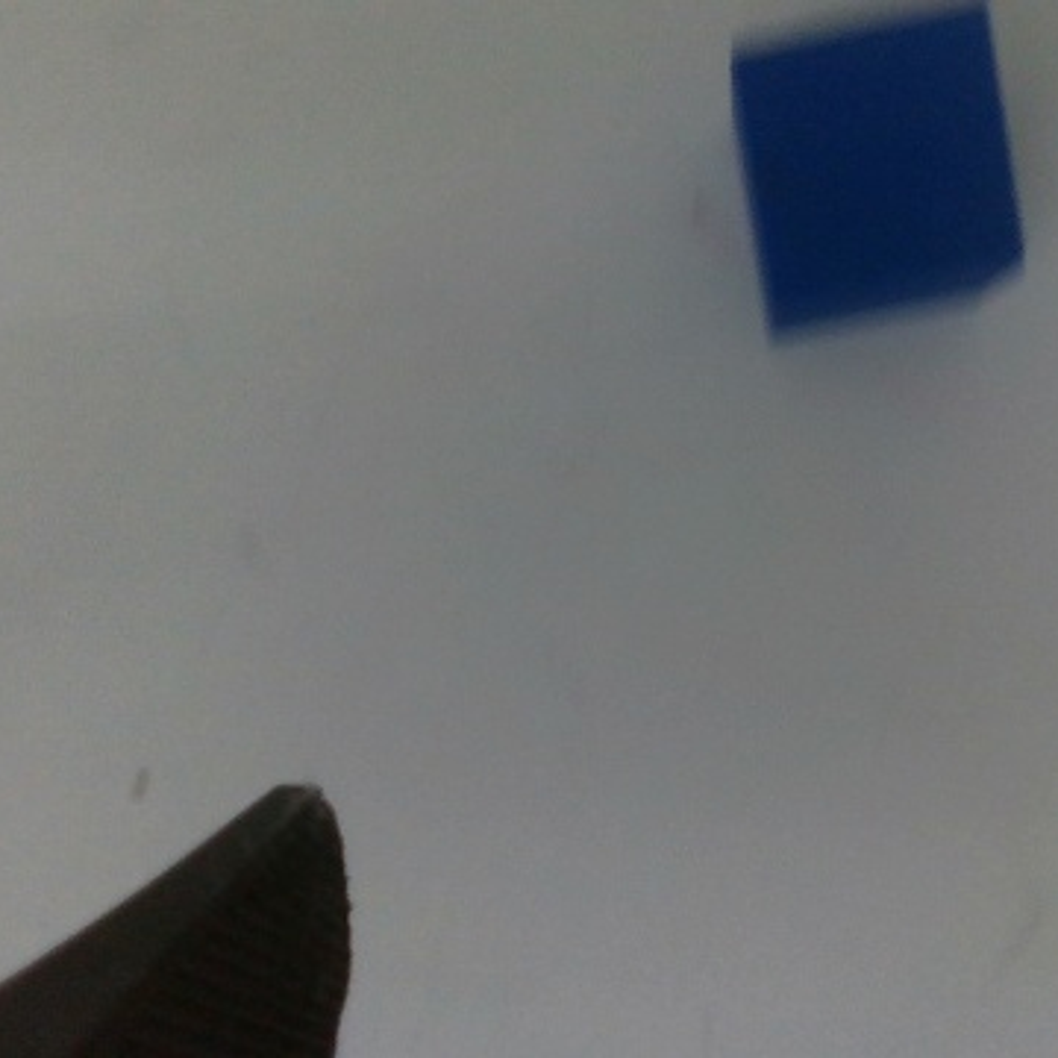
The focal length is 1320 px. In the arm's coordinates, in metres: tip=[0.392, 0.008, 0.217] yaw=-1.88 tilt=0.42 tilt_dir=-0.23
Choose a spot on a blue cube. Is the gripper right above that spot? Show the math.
Blue cube: pixel (868, 104)
Going straight down, the gripper lands at: (730, 729)
Error right in the picture ≈ 0.027 m
Error up in the picture ≈ 0.126 m
Picture right, in the arm's axes = (cos(yaw), sin(yaw)) = (cos(-1.88), sin(-1.88)) = (-0.304, -0.953)
Picture up, in the arm's axes = (-sin(yaw), cos(yaw)) = (0.953, -0.304)
Move = error right × picture right + error up × picture up = 0.027 × (-0.304, -0.953) + 0.126 × (0.953, -0.304) = (0.112, -0.064) m
Target = tip + move = (0.392, 0.008) + (0.112, -0.064) = (0.504, -0.056) m
Length of the move = √(0.112² + (-0.064)²) = 0.129 m
Lined up (within 0.02 m)? 0.129 ≥ 0.02, so no
